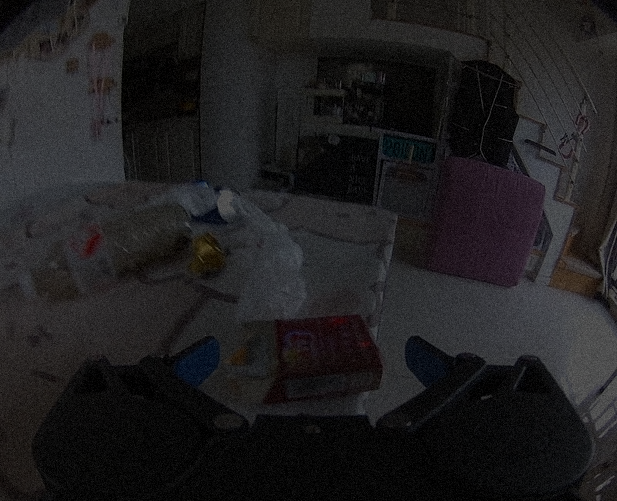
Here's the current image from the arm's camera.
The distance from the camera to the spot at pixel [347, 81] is 74.1 inches.
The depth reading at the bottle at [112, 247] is 9.6 inches.
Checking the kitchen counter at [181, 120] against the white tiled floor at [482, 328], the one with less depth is the white tiled floor.
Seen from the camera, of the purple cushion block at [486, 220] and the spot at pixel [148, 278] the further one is the purple cushion block at [486, 220].
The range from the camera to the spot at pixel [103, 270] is 9.5 inches.
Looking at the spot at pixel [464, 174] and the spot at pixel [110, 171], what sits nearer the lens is the spot at pixel [110, 171].
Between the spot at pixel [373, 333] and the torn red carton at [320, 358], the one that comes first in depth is the torn red carton at [320, 358].
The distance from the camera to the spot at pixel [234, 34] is 60.5 inches.
